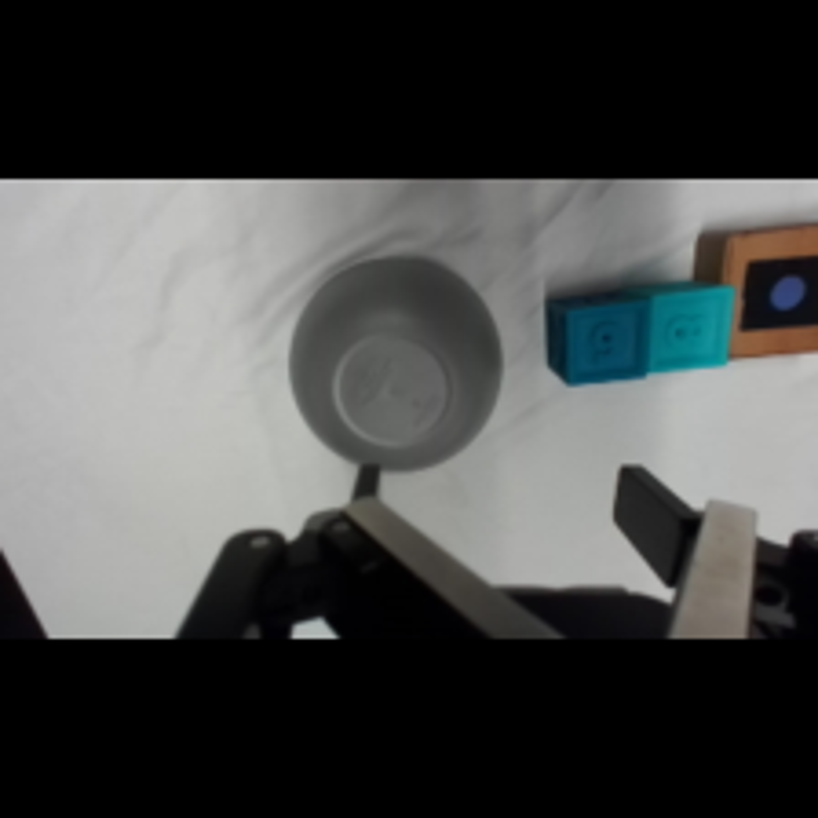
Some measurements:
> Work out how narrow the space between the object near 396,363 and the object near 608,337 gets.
about 4 centimeters
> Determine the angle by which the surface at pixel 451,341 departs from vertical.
about 46°
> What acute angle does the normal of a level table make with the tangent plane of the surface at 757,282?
about 89°
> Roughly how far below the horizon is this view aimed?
about 71°
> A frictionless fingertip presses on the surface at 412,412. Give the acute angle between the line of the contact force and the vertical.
about 3°
